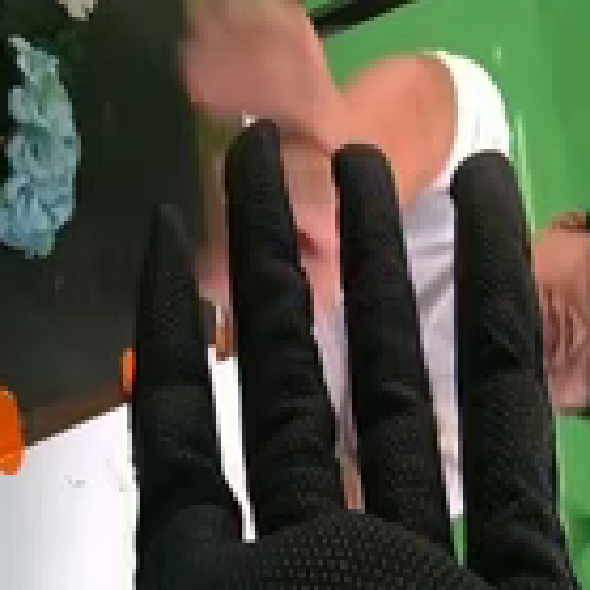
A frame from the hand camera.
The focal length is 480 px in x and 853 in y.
Which is nearest the camera out of the point at x=570, y=507 and the point at x=171, y=193?
The point at x=171, y=193.

Determine whether the point at x=519, y=23 is located at a distance greater than 200 centimeters from the camera.
No.

Find which of the point at x=541, y=95 and the point at x=19, y=231 lies farther from the camera.
The point at x=541, y=95.

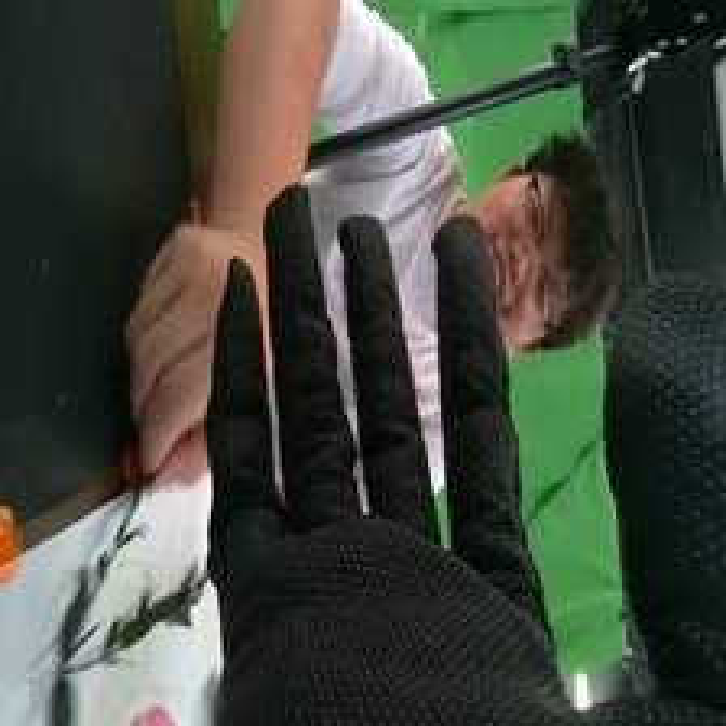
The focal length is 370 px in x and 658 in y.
Which is nearest the camera out of the point at x=633, y=89 and the point at x=37, y=293?
The point at x=37, y=293.

Determine whether the point at x=50, y=536 is located at a distance greater than 10 centimeters from the camera.
Yes.

Find which of the point at x=105, y=630 and the point at x=627, y=121 lies farther from the camera.
The point at x=627, y=121.

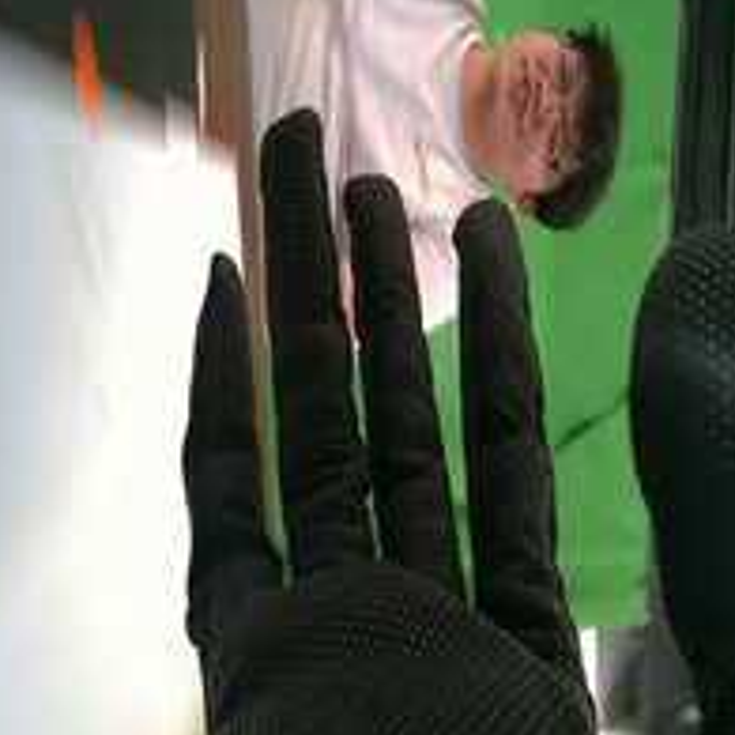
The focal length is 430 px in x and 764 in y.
Which is nearest the camera out of the point at x=571, y=24 and the point at x=231, y=5?
The point at x=231, y=5.

Determine whether the point at x=13, y=273 is located at a distance greater than 30 centimeters from the camera.
No.

Find which of the point at x=721, y=130 and the point at x=77, y=261 lies farther from the camera.
The point at x=721, y=130.

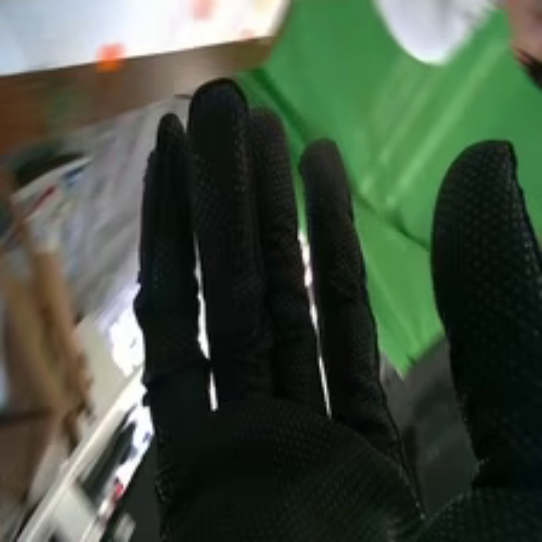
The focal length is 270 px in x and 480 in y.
Determine whether the point at x=460, y=148 is located at a distance greater than 300 centimeters from the camera.
No.

Find which of the point at x=526, y=134 and the point at x=114, y=477 lies farther from the camera.
The point at x=526, y=134.

